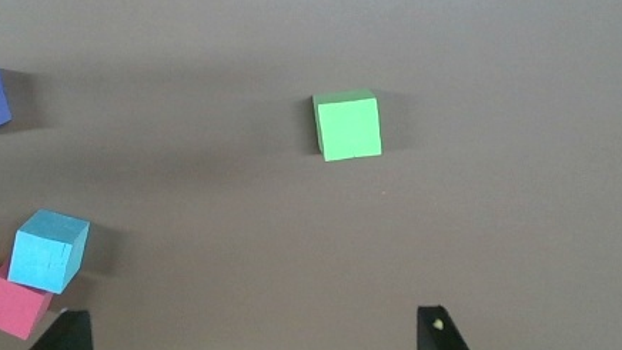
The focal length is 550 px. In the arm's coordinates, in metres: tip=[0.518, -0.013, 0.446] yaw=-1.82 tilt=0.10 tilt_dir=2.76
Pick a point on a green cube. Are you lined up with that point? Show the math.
Green cube: pixel (344, 115)
Going straight down, the gripper lands at: (284, 81)
Error right in the picture: about 0.061 m
Error up in the picture: about -0.026 m
Picture right, in the arm's axes = (cos(yaw), sin(yaw)) = (cos(-1.82), sin(-1.82)) = (-0.247, -0.969)
Picture up, in the arm's axes = (-sin(yaw), cos(yaw)) = (0.969, -0.247)
Move = error right * picture right + error up * picture up = 0.061 * (-0.247, -0.969) + (-0.026) * (0.969, -0.247) = (-0.040, -0.053) m
Goal = tip + move = (0.518, -0.013) + (-0.040, -0.053) = (0.478, -0.066) m
Length of the move = sqrt((-0.040)^2 + (-0.053)^2) = 0.066 m
Lined up (within 0.02 m)? 0.066 >= 0.02, so no
